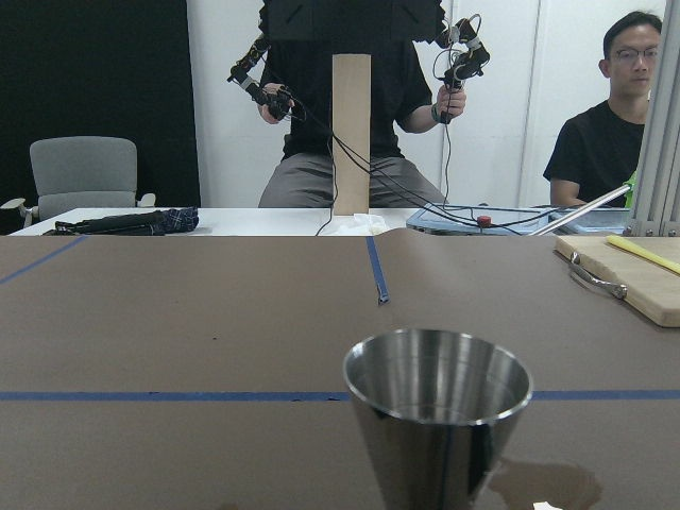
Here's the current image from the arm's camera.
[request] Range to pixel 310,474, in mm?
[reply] 256 mm
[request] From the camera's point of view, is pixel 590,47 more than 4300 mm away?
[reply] no
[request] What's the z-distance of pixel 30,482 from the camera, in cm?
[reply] 25.0 cm
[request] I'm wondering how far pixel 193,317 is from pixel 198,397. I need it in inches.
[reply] 5.2 in
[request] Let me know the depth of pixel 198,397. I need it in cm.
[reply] 32.2 cm
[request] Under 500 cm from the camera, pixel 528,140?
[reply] yes
